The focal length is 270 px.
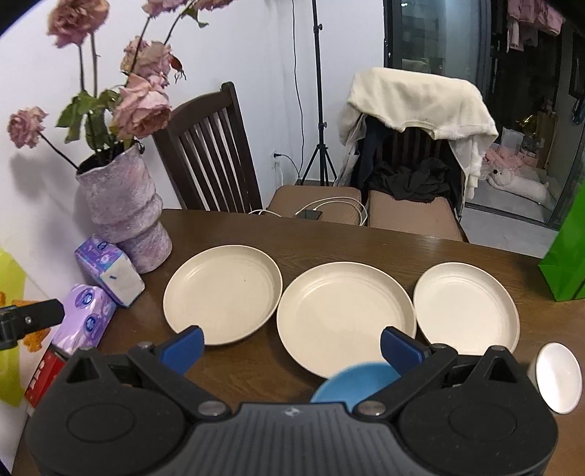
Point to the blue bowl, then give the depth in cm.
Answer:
[356,383], 27.9 cm

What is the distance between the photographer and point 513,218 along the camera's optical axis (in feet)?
5.581

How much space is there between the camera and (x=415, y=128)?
95.2 centimetres

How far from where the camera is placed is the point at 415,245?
493 millimetres

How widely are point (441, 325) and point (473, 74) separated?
1.747 meters

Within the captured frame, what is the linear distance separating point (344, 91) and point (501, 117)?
2.699 metres

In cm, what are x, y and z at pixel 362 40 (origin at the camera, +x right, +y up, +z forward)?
(38.4, 125.0, 110.1)

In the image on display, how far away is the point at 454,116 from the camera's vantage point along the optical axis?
0.840 metres

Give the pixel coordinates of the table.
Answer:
(365, 240)

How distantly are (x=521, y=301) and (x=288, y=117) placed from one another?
1.578m

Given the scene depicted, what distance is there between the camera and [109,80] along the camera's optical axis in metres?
0.380

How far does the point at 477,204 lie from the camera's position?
183.3 centimetres

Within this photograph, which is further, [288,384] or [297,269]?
[297,269]

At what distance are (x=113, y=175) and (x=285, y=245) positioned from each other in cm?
33.4

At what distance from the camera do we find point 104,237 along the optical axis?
0.405 m

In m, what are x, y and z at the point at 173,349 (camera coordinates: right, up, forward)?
(-0.049, -0.034, 0.099)

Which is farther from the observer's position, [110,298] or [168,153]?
[168,153]

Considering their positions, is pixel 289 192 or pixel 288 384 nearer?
pixel 288 384

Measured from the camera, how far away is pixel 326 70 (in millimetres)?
1188

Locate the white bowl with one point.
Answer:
[557,377]
